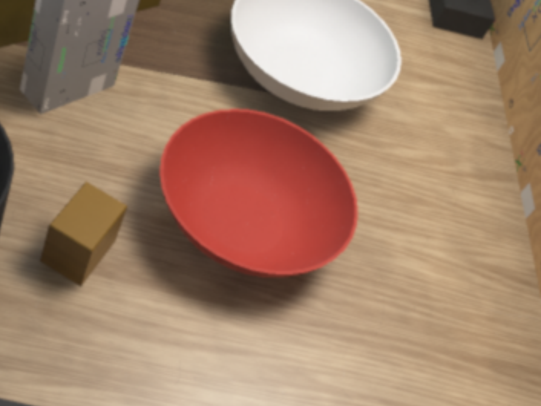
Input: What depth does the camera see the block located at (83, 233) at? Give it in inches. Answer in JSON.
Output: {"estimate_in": 30.0}
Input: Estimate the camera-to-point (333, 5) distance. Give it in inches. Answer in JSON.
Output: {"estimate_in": 42.7}
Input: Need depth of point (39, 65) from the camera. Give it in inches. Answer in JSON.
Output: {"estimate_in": 33.8}
